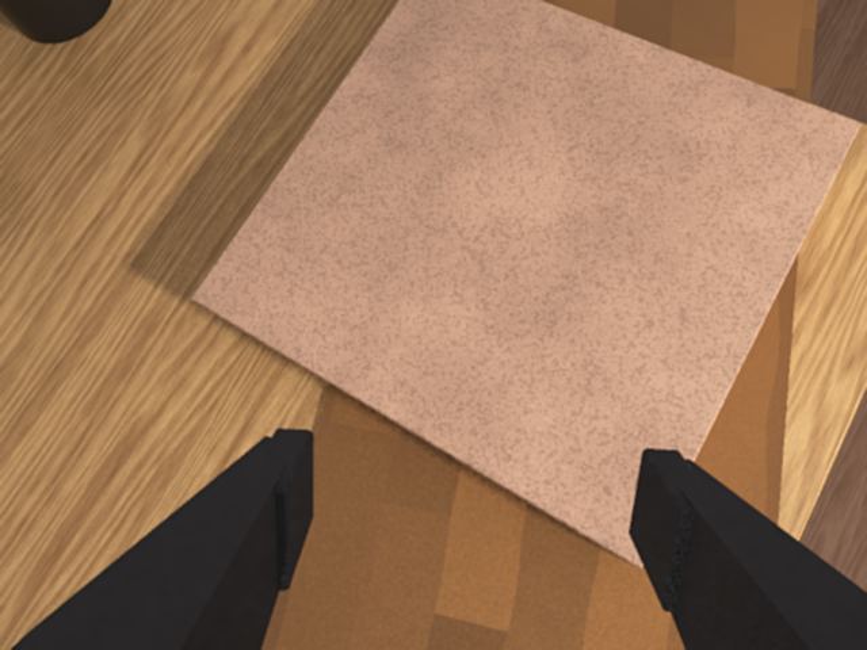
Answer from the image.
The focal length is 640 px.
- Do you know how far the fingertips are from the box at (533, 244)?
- 0.202 m
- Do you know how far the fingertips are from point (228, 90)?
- 0.366 m
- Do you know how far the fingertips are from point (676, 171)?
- 0.243 m
